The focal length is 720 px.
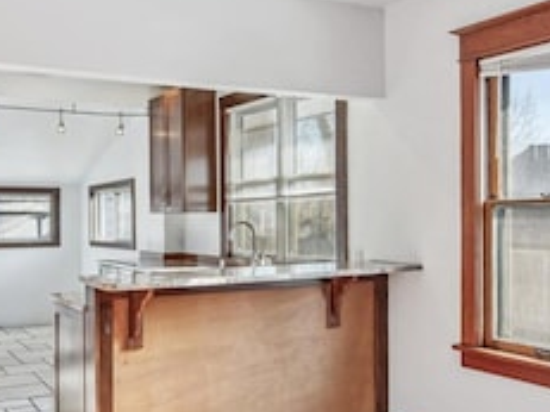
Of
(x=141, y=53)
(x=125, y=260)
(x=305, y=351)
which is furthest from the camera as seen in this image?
(x=125, y=260)

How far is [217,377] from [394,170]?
156 cm

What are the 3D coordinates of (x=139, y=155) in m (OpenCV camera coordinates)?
(-1.46, -0.53, 7.56)

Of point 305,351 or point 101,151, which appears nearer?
point 305,351

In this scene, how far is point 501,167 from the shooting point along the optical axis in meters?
3.67

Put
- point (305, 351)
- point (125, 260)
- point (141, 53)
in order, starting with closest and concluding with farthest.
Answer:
point (141, 53) < point (305, 351) < point (125, 260)

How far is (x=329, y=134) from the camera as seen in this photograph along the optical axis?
482 cm

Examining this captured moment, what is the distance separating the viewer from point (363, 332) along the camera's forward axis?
4287 mm

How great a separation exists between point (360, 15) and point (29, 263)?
19.7 ft

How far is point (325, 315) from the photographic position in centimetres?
414

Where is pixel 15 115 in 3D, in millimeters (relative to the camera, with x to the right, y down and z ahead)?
(-2728, -943, 7350)

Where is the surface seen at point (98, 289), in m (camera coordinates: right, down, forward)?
(-0.84, 0.39, 3.34)

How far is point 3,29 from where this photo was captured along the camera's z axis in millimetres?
3110

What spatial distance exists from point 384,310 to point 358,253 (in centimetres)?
38

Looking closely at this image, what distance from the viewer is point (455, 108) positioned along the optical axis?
151 inches

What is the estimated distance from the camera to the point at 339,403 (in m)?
4.19

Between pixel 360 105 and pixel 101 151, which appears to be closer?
pixel 360 105

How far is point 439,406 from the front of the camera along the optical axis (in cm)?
396

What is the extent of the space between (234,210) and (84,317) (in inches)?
98.6

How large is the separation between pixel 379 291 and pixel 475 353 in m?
0.79

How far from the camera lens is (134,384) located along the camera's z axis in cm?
350

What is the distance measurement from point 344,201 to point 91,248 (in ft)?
16.3
